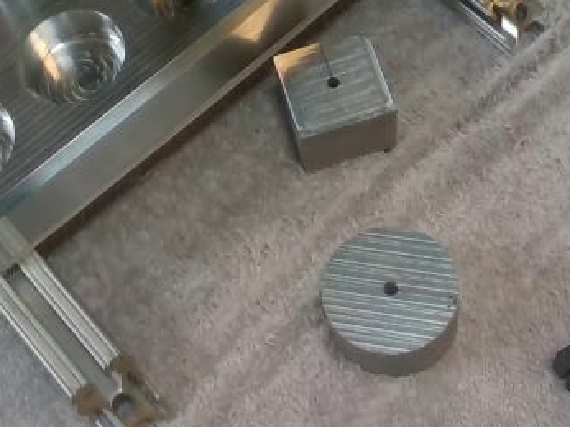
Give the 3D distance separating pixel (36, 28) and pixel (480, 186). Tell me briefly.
I get 183 mm.

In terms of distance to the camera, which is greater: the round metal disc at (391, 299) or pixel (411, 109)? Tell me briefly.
I think pixel (411, 109).

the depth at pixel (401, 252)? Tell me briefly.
361 mm.

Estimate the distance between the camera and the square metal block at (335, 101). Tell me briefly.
389 mm or so.

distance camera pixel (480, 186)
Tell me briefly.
398 mm, roughly.

